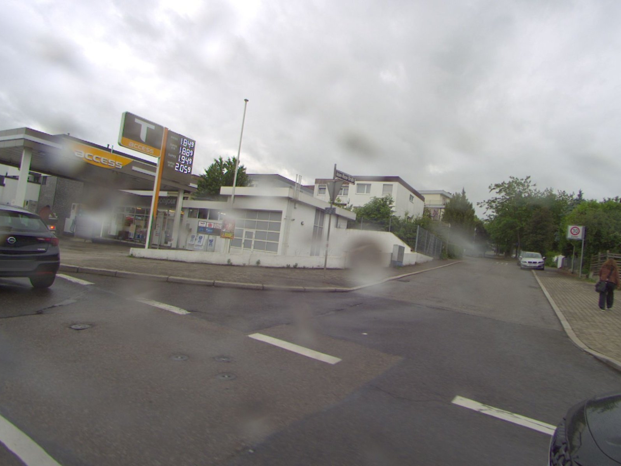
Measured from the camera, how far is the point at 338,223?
28028 mm

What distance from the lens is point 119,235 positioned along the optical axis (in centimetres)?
3221

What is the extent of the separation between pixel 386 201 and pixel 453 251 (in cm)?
809

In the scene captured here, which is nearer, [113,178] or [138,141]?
[138,141]

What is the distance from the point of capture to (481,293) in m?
13.2

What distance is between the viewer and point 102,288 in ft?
26.5

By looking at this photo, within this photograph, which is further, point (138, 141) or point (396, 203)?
point (396, 203)

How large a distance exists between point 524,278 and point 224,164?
32.9m

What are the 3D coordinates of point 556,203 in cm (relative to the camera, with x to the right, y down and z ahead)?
(3505, -401, 5286)

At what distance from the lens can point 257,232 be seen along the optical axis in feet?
80.1

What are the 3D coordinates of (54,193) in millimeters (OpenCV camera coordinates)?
(-22573, -3284, 35321)

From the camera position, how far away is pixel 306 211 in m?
24.7

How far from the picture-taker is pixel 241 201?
25.1 metres

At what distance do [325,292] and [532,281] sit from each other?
16.0 m

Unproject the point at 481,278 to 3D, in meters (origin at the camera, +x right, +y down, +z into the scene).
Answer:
(8.77, 2.24, 19.18)

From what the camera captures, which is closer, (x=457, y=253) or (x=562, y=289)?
(x=562, y=289)

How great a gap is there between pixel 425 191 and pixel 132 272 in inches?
2841

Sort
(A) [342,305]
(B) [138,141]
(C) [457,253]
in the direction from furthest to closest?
(C) [457,253] → (B) [138,141] → (A) [342,305]

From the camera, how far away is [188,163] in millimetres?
16640

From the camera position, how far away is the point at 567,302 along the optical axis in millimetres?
12833

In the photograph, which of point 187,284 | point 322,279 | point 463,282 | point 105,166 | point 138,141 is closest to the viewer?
point 187,284

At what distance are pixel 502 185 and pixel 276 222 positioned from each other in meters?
45.4

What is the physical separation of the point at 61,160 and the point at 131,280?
18727mm
